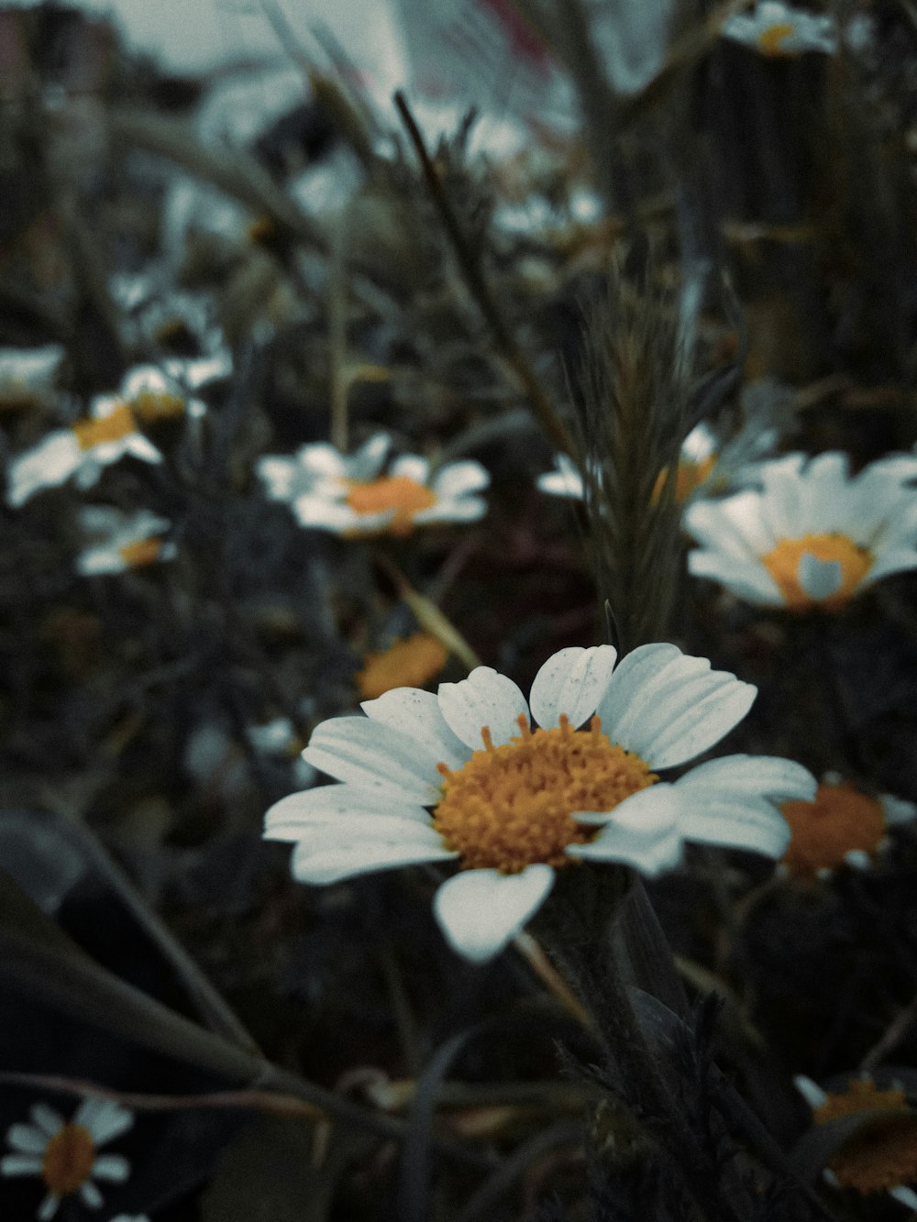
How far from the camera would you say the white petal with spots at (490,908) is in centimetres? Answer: Along the camera's viewing axis, the white petal with spots at (490,908) is 9.8 centimeters out.
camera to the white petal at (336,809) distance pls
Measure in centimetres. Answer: Seen from the camera, the white petal at (336,809) lies at a depth of 10.8 centimeters.
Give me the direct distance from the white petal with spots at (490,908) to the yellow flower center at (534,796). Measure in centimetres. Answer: The straight-line distance between the white petal with spots at (490,908) and the yellow flower center at (534,796) is 1.2 centimeters.
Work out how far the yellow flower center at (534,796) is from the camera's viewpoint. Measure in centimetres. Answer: The camera is separated from the yellow flower center at (534,796) by 10.8 centimeters.
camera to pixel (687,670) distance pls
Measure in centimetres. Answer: Pixel (687,670) has a depth from the camera of 11.2 centimeters.
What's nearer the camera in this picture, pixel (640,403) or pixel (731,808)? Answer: Looking at pixel (640,403) and pixel (731,808), the camera sits closer to pixel (731,808).
